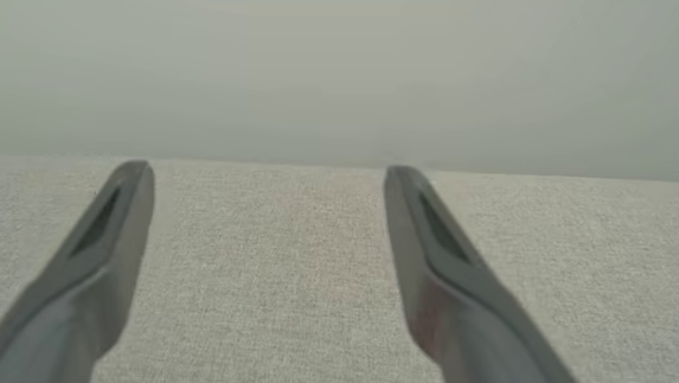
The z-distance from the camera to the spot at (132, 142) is 73.9 centimetres.
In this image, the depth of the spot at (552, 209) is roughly 44.1 centimetres.
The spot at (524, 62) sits 64.1 centimetres from the camera.
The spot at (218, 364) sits 29.1 centimetres from the camera.
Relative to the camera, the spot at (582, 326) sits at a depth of 33.3 centimetres.
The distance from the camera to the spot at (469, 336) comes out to 8.0 centimetres.
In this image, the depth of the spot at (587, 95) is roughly 65.6 centimetres.
